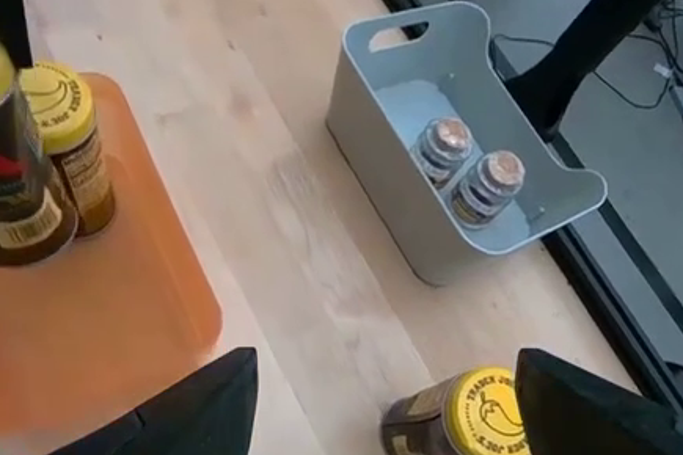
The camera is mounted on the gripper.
> To get the grey bin at (421, 80) over to the yellow-lidded jar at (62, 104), would it have to go right or left in the image?
Left
> Does moving the gripper forward 1 metre result in the fingertips stopping short of the grey bin at (421, 80)? True or false?
False
> With respect to the yellow-lidded jar, where is the grey bin at (421, 80) in depth from the camera: farther or closer?
Farther
